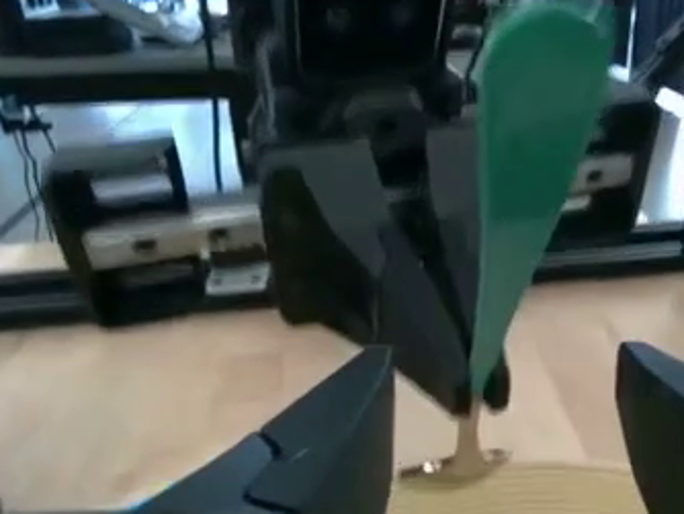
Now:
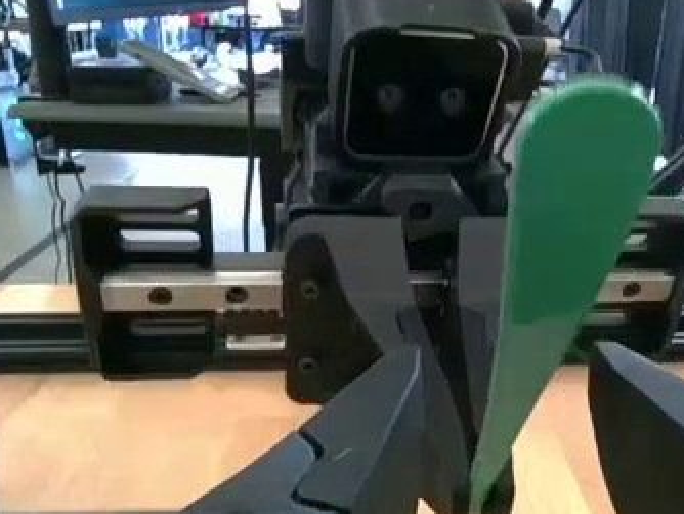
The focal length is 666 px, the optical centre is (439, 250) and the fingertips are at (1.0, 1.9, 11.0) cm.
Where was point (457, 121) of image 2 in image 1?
[407, 36]
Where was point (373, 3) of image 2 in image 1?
out of view
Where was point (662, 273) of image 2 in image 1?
[620, 157]
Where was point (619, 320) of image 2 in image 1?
[585, 207]
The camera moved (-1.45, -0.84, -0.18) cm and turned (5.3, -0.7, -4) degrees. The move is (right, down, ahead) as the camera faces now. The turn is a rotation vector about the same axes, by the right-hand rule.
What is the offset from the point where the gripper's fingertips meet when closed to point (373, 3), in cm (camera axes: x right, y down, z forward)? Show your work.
Same point in image 1: out of view, so can't triangulate
Depth by eye ≈ 18.2 cm
Right of the camera = (x − centre x) × depth / focal length = (373 − 439) × 18.2 / 666 = -1.8 cm
Down from the camera = (y − centre y) × depth / focal length = (3 − 250) × 18.2 / 666 = -6.7 cm
From the fingertips = (right, down, depth) − fingertips = (-1.8, -6.7, 18.2) − (1.0, 1.9, 11.0) = (-2.8, -8.6, 7.2) cm
Between the fingers? no
